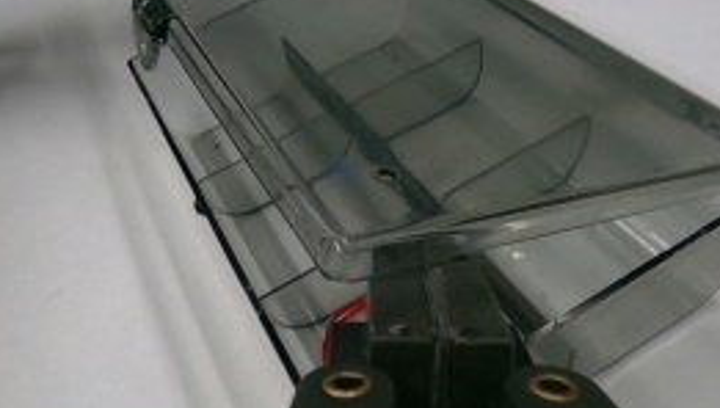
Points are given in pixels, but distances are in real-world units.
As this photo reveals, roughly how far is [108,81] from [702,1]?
286 mm

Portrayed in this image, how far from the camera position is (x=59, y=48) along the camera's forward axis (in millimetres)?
353

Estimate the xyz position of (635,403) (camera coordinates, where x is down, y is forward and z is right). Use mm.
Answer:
(53, 157, 74)

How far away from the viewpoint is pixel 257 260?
8.34 inches

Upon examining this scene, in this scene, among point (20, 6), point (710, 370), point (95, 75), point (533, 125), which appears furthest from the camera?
point (20, 6)

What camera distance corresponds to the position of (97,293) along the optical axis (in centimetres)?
21.9

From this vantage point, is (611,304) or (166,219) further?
(166,219)

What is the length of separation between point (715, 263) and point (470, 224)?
0.085 metres

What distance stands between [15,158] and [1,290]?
0.085m

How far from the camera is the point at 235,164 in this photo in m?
0.245

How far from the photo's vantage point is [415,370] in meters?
0.074

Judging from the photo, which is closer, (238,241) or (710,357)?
(710,357)

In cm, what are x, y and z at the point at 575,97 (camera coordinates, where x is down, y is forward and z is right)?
(-3.4, 19.4, 6.9)

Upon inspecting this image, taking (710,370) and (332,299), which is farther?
(332,299)

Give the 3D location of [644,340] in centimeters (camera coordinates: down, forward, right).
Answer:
(3.9, 16.8, 8.1)

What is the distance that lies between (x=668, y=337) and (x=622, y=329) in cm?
2.9

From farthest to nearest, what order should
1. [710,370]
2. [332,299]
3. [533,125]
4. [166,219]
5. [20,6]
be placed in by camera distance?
[20,6]
[166,219]
[533,125]
[332,299]
[710,370]

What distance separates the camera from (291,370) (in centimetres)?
17.8

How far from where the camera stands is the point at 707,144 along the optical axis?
156 mm

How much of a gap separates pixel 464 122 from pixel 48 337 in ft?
0.565

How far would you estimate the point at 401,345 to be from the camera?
74 mm

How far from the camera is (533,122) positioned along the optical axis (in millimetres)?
218

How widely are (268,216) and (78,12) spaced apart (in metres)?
0.244
